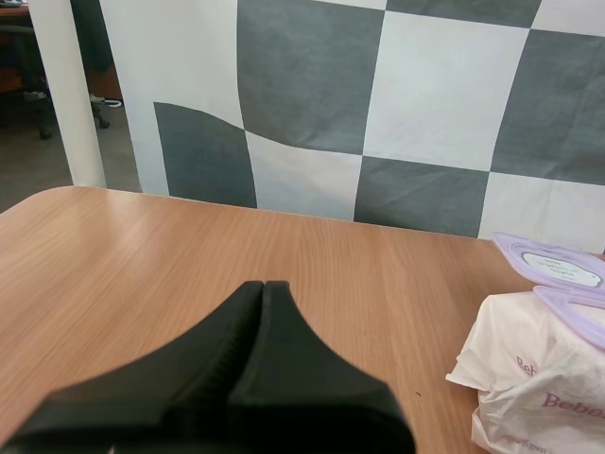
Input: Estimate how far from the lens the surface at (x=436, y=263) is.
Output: ~399 millimetres.
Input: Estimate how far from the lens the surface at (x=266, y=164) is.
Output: ~462 millimetres.
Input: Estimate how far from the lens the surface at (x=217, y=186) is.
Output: ~493 millimetres.
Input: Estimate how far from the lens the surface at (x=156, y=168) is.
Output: ~500 millimetres.
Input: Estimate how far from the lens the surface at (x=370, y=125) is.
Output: ~432 millimetres.
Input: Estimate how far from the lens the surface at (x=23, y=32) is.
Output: ~2204 millimetres.
